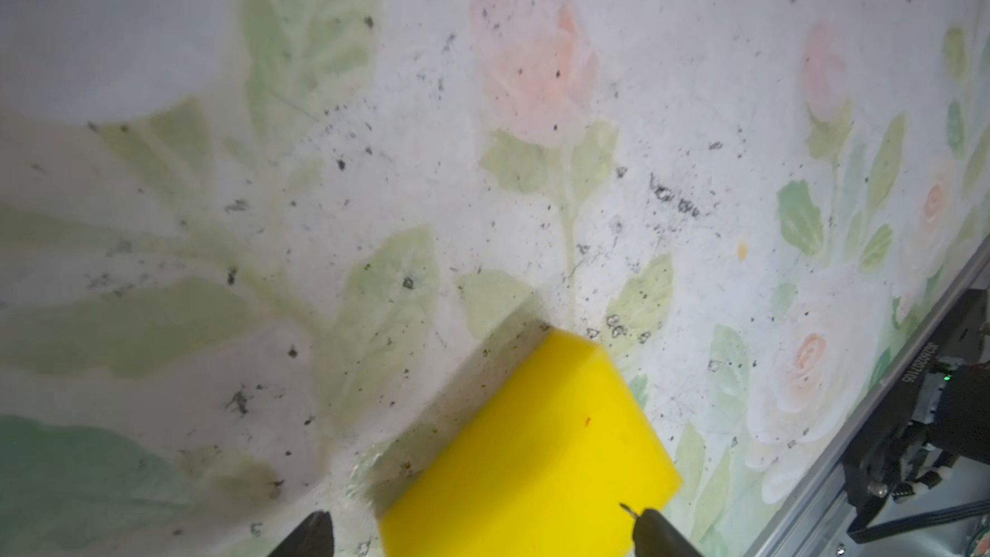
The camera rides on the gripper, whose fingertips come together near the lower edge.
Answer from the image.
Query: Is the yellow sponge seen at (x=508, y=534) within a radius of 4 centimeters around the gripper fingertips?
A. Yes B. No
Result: A
